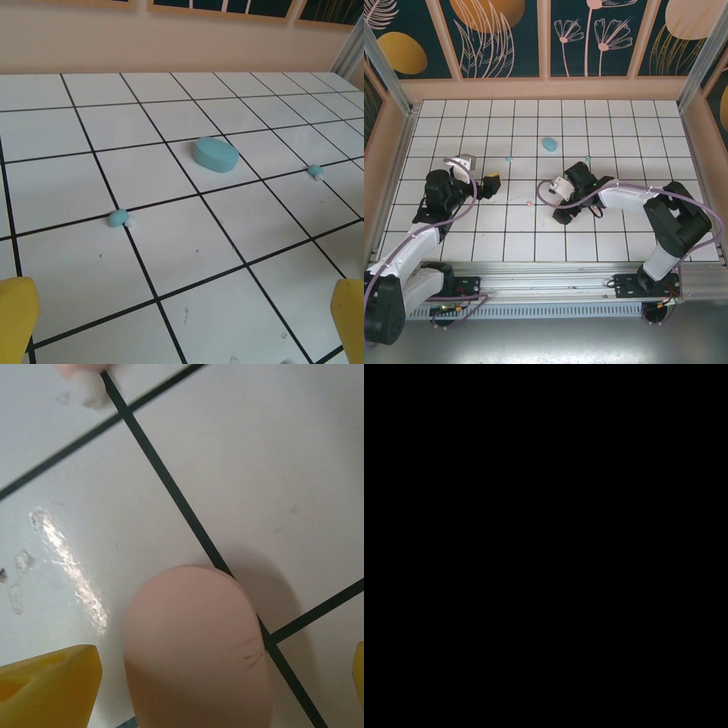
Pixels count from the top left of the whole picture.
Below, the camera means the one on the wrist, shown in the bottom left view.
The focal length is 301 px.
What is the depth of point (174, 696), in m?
0.087
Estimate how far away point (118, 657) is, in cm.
11.0
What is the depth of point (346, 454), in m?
0.106
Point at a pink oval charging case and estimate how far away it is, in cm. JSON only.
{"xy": [197, 656], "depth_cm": 8.6}
